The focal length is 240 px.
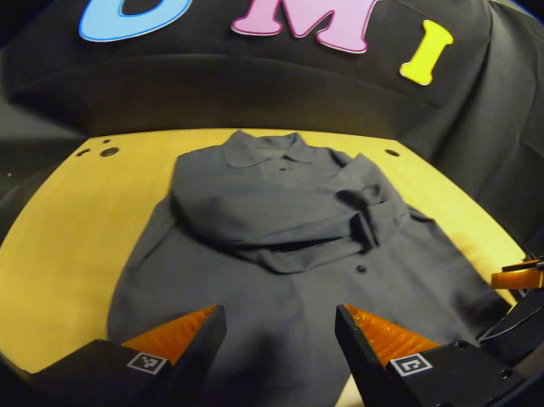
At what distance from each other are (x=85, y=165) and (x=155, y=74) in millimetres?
297

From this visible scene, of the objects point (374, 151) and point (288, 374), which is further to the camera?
point (374, 151)

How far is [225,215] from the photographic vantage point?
0.261 metres

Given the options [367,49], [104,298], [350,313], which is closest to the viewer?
[350,313]

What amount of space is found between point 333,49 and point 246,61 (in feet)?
0.739

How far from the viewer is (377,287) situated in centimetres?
23.8

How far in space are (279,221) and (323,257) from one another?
0.070m

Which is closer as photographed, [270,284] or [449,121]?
[270,284]

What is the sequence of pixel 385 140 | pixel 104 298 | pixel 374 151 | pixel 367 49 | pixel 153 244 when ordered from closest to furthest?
1. pixel 104 298
2. pixel 153 244
3. pixel 367 49
4. pixel 374 151
5. pixel 385 140

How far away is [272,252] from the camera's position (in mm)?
252

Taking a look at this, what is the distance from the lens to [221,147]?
50.0 cm

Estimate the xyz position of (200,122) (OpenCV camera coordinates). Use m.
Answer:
(-0.201, -0.258, 0.590)

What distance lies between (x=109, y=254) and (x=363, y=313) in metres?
0.289

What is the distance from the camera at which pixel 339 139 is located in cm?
66.3

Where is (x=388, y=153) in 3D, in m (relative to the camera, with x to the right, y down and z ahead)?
(0.363, -0.180, 0.641)

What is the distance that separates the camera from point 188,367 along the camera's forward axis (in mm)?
66

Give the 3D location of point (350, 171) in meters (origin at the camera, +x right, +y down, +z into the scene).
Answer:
(0.162, -0.076, 0.454)

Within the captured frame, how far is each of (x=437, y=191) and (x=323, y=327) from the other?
20.91 inches

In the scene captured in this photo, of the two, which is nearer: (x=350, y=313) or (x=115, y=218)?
(x=350, y=313)

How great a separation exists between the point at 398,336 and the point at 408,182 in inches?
21.03

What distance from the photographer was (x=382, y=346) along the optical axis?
0.077 meters

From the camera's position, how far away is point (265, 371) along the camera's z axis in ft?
0.492

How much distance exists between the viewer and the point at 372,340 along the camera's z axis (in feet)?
0.278
